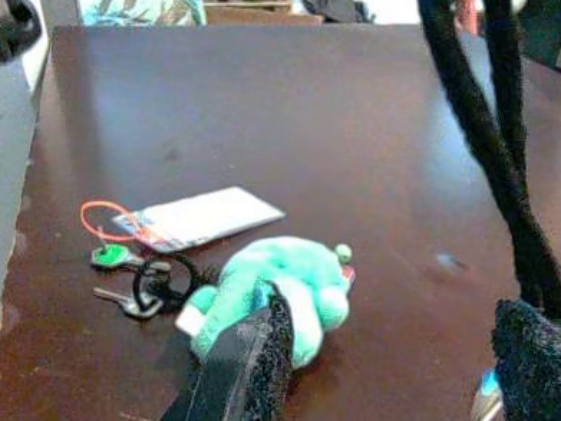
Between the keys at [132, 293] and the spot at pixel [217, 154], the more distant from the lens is the spot at pixel [217, 154].
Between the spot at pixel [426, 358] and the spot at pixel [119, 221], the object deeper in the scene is the spot at pixel [119, 221].
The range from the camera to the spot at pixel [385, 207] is 45 centimetres.
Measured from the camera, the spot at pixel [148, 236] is 40 centimetres away.
